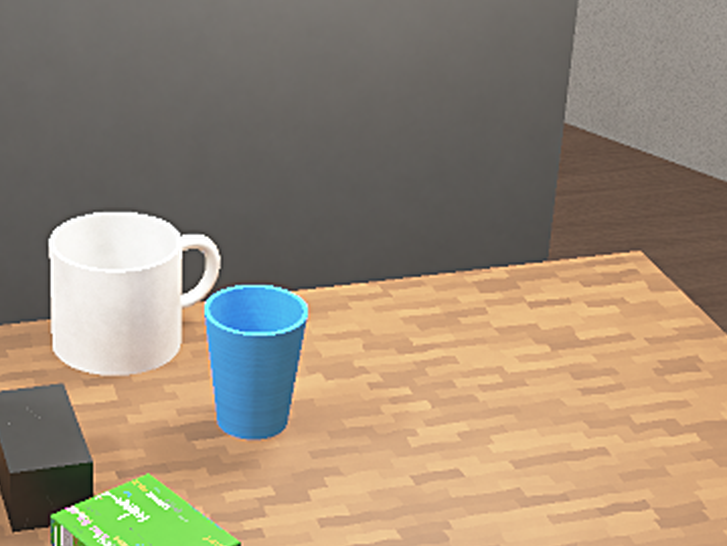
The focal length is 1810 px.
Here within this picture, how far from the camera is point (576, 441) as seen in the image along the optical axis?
119.9 cm

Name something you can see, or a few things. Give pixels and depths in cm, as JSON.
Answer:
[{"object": "cup", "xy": [254, 360], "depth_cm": 114.1}, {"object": "mug", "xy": [122, 302], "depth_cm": 121.2}]

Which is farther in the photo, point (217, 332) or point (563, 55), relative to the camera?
point (563, 55)

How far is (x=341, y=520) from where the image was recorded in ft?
3.623

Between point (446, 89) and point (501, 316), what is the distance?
0.266 meters

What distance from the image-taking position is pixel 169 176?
148.0cm

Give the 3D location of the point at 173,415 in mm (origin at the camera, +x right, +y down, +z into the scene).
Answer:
(-127, 95, 1198)

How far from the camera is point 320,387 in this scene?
1.241 m

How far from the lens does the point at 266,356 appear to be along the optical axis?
44.89 inches

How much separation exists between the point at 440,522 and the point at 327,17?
0.510 m

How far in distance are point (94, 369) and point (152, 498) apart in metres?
0.197

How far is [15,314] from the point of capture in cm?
149.1

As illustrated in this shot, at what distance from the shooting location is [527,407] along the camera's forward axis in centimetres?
123.4

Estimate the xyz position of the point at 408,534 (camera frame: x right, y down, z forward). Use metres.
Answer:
(0.027, 0.159, 1.096)

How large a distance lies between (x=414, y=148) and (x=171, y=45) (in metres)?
0.242

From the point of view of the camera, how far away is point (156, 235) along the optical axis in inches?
50.27
